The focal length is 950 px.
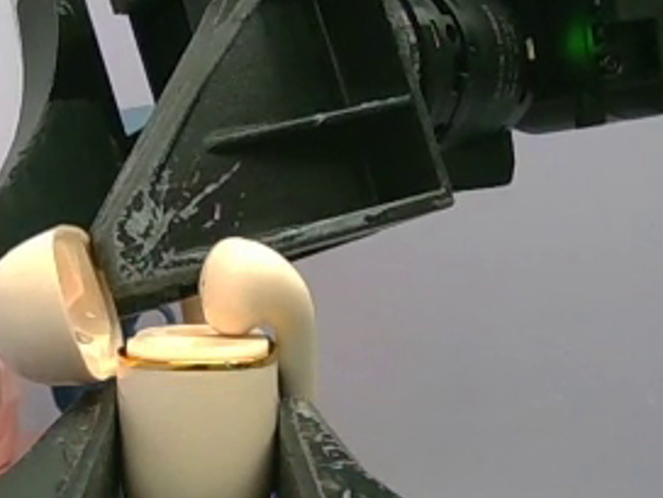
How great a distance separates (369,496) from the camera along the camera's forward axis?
0.331 feet

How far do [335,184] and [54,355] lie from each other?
0.09m

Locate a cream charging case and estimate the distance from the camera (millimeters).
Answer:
[198,438], 122 millimeters

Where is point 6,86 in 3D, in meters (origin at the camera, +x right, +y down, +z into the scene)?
(-0.353, -0.176, 1.003)

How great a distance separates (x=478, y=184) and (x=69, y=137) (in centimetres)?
14.8

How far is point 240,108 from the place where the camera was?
191 millimetres

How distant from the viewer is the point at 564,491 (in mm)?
871

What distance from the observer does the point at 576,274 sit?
84.3 centimetres

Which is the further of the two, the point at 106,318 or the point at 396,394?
the point at 396,394

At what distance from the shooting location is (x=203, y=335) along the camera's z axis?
0.13 meters

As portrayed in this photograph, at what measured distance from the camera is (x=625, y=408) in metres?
0.84

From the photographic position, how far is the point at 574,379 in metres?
0.85

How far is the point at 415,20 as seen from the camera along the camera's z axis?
0.27 m

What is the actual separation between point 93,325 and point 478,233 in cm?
75.5

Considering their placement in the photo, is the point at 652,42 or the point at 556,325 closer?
the point at 652,42

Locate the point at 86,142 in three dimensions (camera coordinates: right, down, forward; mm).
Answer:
(-65, -28, 249)

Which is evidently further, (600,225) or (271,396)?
(600,225)

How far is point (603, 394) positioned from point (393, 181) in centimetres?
68.6
